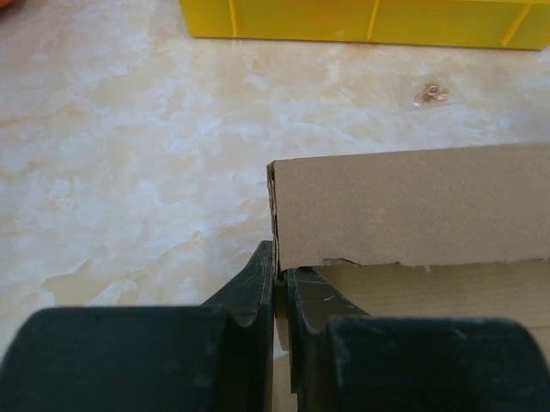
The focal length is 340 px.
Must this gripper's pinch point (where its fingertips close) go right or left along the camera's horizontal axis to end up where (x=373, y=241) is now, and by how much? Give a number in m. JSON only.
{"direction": "right", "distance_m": 0.030}

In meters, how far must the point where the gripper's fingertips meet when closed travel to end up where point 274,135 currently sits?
0.139

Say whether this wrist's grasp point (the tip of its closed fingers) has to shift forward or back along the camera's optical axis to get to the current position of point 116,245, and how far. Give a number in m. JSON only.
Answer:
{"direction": "forward", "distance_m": 0.070}

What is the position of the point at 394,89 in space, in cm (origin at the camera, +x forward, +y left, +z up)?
(29.1, -10.1, 10.2)

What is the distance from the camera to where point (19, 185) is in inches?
9.57

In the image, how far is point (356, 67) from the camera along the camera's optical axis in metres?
0.305

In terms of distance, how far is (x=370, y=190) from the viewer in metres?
0.123

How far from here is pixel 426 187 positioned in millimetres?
123

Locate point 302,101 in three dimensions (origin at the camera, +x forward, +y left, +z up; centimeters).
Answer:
(28.4, -2.0, 8.9)

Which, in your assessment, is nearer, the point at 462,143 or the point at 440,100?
the point at 462,143

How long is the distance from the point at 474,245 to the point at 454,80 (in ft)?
0.797

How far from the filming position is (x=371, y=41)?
315mm

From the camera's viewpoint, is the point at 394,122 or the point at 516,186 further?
the point at 394,122

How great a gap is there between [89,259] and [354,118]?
0.221 m

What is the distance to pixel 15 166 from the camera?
252 millimetres

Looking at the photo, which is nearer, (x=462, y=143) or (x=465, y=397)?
(x=465, y=397)

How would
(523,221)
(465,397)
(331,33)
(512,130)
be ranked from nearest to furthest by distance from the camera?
(465,397), (523,221), (512,130), (331,33)

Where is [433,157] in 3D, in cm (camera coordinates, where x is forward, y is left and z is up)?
(13.0, -6.0, 1.9)

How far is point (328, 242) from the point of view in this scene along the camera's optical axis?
0.112 m

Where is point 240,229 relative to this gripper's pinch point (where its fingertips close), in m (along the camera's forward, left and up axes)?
(0.076, 0.027, 0.004)

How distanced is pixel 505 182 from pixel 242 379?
0.120m

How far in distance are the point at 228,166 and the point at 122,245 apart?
91 millimetres

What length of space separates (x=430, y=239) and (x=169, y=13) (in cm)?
36.0

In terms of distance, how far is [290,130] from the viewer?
0.879ft

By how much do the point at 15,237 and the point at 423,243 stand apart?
252 mm

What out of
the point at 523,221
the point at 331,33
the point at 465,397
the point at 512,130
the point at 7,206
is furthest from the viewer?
the point at 331,33

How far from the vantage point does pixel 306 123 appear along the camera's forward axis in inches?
10.69
